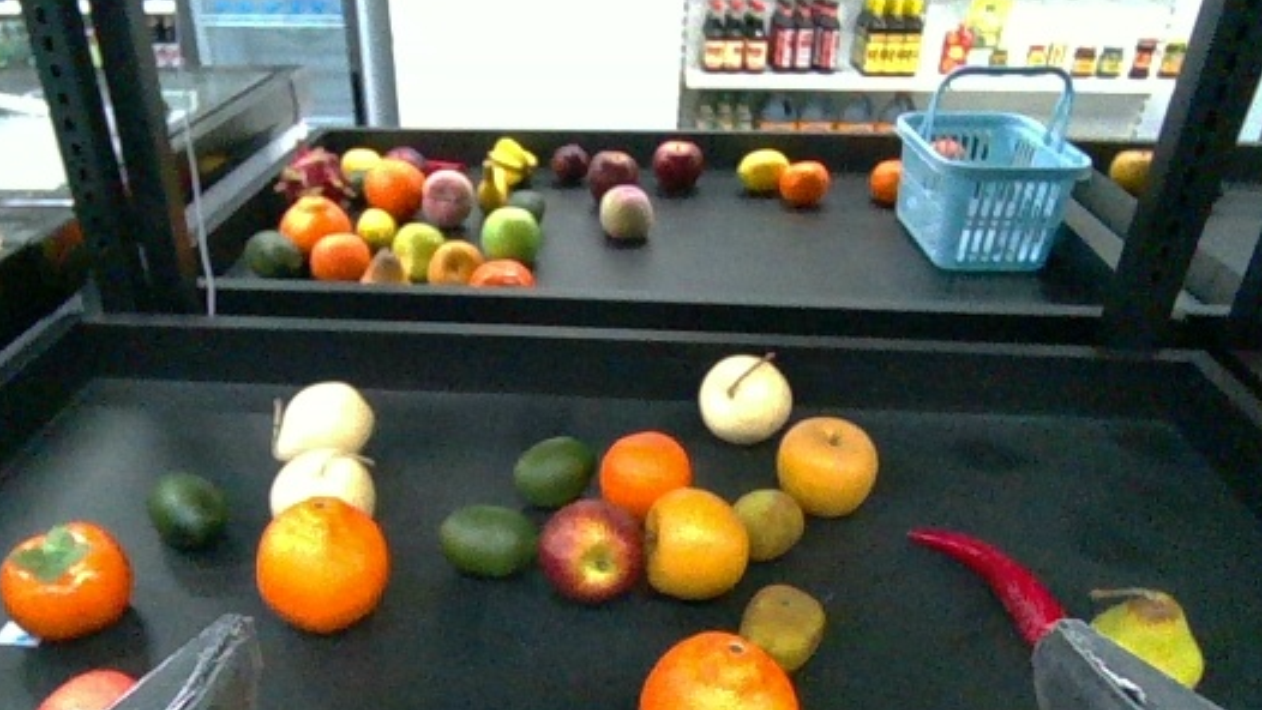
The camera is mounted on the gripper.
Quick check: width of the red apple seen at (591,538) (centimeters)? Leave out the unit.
8.1

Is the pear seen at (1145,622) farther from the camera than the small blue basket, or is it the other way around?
small blue basket

